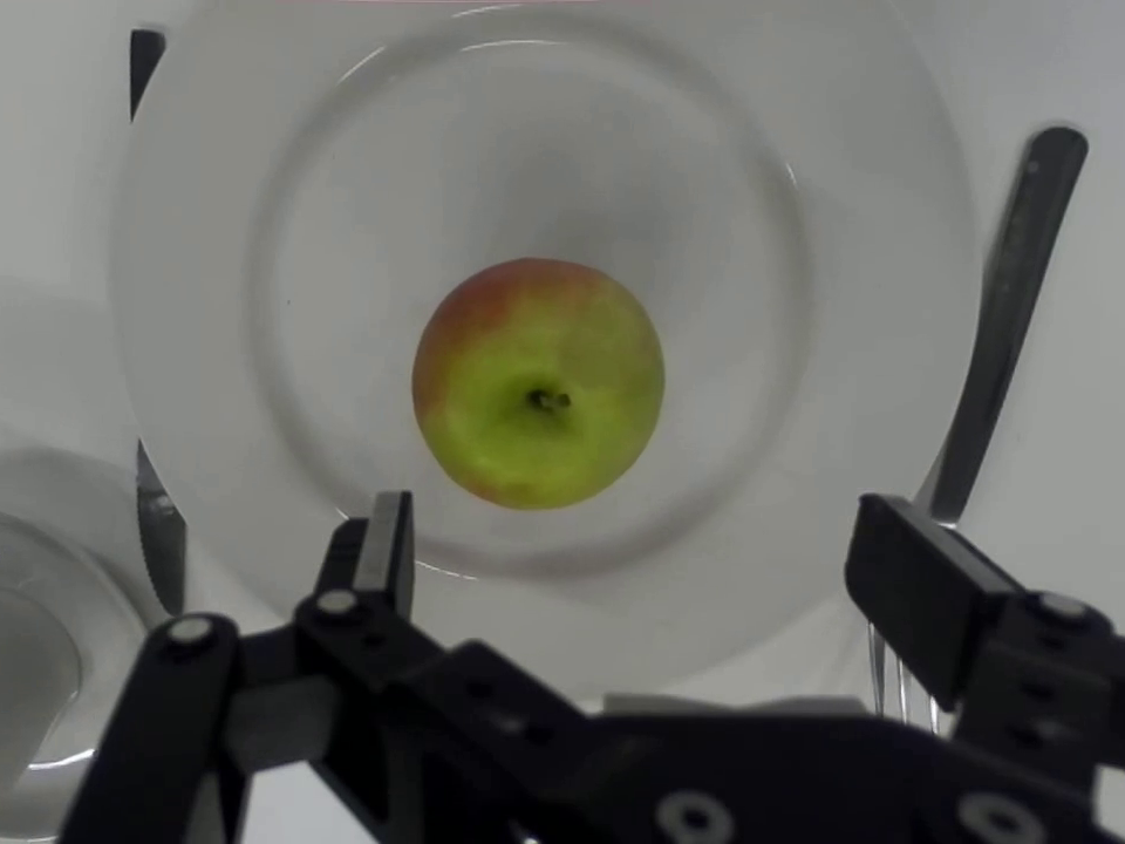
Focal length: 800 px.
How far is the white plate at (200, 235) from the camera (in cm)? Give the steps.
Actual span: about 26.7 cm
Edges: (120, 349), (970, 349)
Span in the image = 970 - 120 = 850 px
Depth = focal length * actual span / span in the image = 800 * 26.7 / 850 = 25.1 cm
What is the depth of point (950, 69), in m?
0.235
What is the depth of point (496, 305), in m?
0.197
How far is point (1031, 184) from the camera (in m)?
0.238
